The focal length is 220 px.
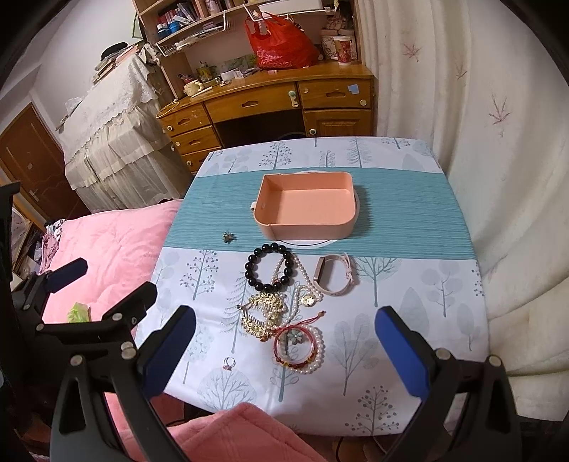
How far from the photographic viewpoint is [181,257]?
0.428m

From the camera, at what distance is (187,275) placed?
1.314ft

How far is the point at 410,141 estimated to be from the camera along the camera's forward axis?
481 millimetres

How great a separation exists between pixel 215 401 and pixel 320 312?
0.223m

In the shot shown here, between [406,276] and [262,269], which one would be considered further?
[262,269]

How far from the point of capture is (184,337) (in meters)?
0.096

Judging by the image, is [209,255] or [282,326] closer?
[282,326]

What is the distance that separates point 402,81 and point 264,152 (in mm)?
486

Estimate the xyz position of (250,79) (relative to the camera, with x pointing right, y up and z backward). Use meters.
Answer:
(-0.178, 0.847, -0.870)

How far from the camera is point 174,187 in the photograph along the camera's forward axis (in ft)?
4.392

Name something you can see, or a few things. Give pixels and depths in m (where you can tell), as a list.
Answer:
- small brooch (228, 236): 0.420 m
- pink wristband watch (336, 274): 0.342 m
- gold hair comb (263, 311): 0.331 m
- empty pink box (307, 204): 0.427 m
- black bead bracelet (269, 267)
- small ring (230, 363)

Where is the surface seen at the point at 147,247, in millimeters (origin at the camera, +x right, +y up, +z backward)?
(-487, -8, -661)

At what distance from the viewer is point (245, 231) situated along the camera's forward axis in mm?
426

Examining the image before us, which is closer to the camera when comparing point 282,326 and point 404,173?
point 282,326

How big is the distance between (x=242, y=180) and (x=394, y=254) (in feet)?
1.256

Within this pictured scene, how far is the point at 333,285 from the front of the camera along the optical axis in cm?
33.3

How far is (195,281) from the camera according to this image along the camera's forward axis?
390 mm

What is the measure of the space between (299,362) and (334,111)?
1.027 metres
